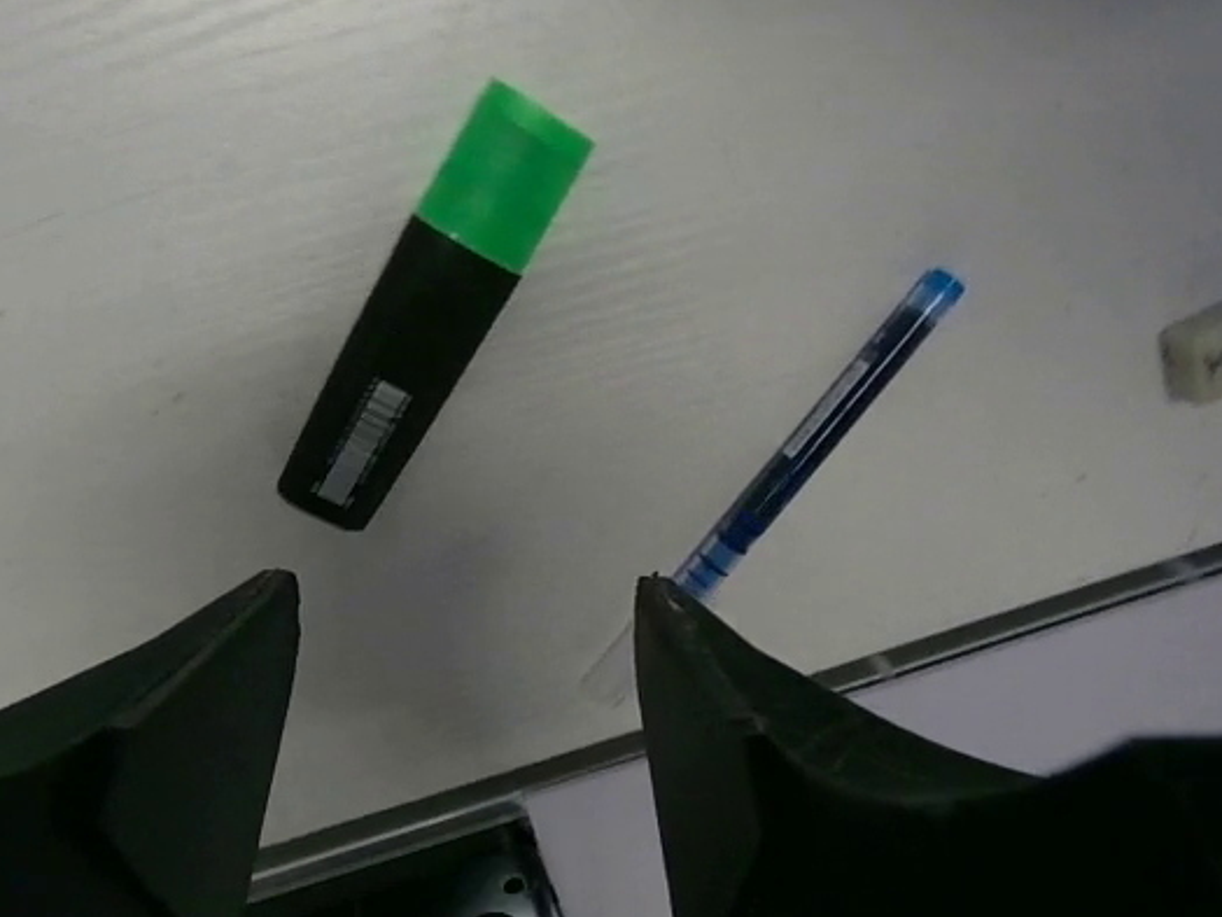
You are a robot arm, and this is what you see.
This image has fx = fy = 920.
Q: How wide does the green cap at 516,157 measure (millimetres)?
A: 25 mm
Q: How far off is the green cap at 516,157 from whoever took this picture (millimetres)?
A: 188 mm
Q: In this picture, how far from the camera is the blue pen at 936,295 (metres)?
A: 0.221 m
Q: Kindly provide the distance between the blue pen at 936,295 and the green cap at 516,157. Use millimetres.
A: 110 mm
